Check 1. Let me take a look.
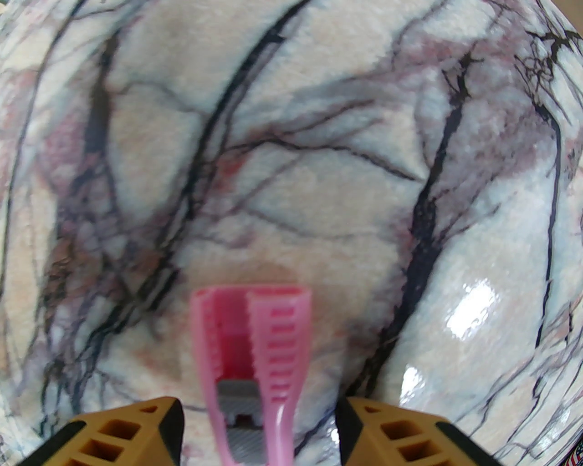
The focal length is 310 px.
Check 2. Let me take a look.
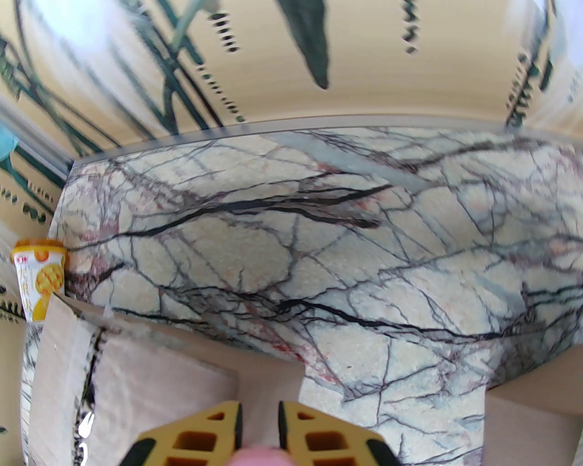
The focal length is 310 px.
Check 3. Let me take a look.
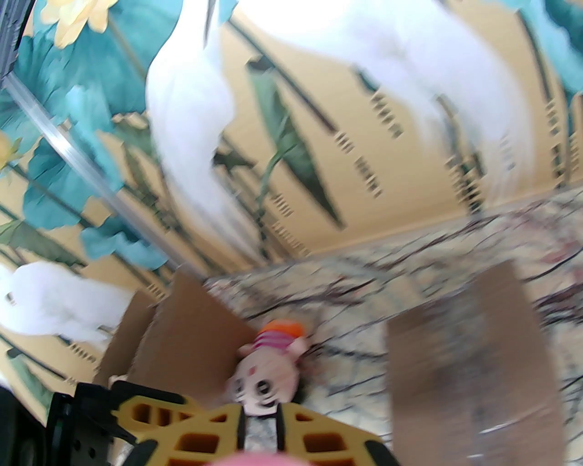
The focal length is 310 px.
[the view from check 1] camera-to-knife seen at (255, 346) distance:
0.079 meters
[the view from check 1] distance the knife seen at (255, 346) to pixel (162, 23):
0.110 meters
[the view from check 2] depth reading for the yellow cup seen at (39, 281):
0.320 meters
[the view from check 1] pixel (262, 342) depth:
0.078 meters
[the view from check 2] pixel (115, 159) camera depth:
0.446 meters
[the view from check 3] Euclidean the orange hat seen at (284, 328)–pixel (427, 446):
0.335 meters
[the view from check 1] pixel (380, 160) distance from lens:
0.079 meters
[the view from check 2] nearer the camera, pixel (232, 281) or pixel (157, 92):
pixel (232, 281)
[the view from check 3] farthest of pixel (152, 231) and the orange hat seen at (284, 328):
pixel (152, 231)
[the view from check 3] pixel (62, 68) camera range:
0.510 meters
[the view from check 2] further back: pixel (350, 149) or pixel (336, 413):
pixel (350, 149)
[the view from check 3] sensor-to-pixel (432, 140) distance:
0.396 meters
